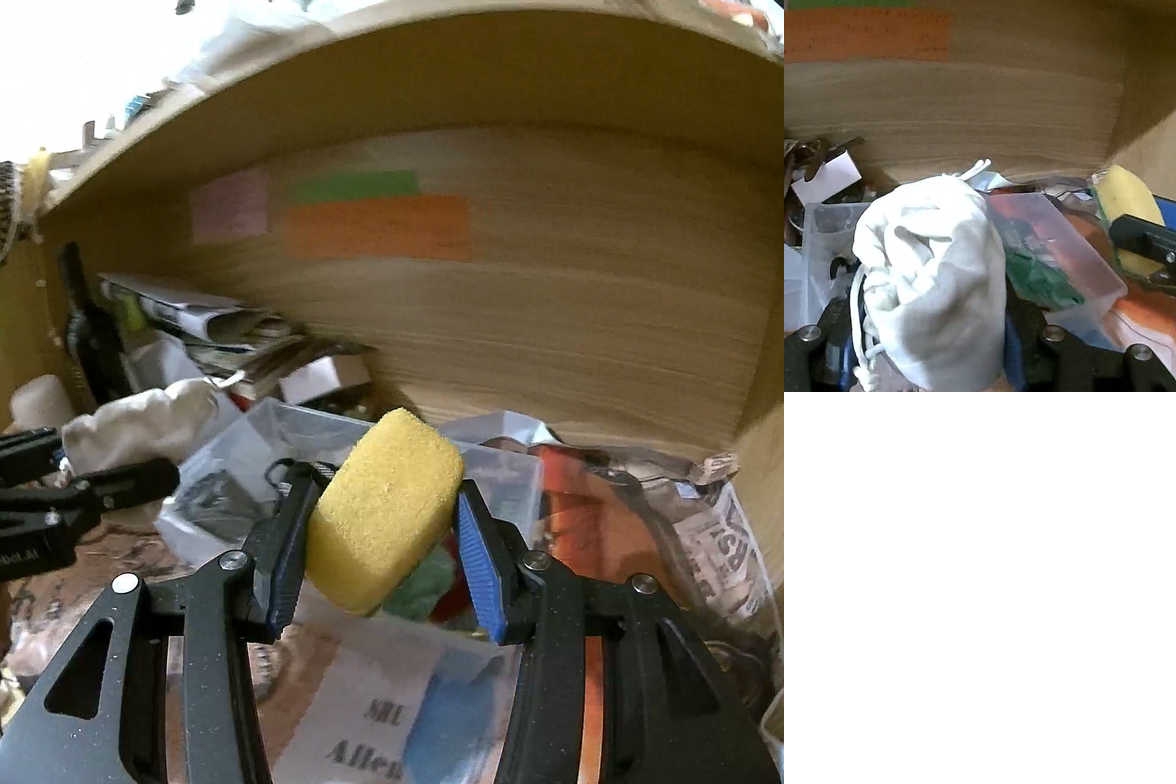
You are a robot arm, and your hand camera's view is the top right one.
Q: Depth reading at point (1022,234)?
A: 38.8 centimeters.
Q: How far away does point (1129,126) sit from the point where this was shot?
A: 46.5 centimeters.
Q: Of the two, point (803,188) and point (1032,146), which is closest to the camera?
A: Point (803,188).
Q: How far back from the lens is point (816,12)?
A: 24.4 centimeters.
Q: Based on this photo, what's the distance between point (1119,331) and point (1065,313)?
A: 13.0 centimeters.
